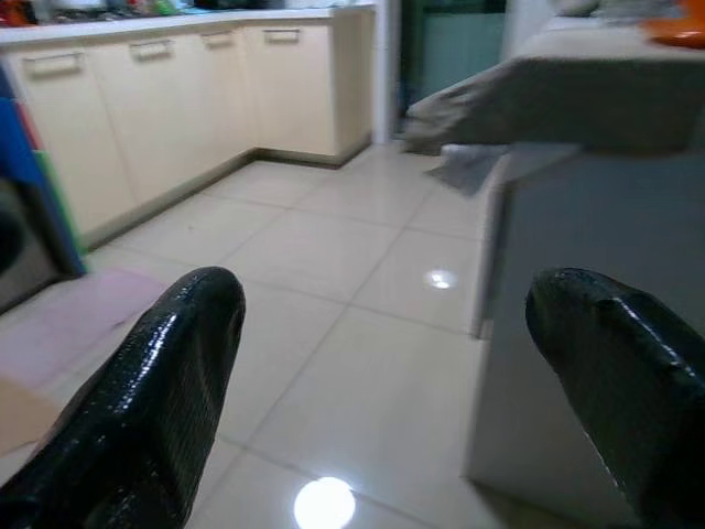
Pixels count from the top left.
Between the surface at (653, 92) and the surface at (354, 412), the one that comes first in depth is the surface at (653, 92).
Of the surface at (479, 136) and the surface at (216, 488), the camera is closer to the surface at (479, 136).
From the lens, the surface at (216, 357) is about 8 centimeters away.
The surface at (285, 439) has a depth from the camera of 92 centimeters.
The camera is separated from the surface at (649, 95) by 41 centimeters.
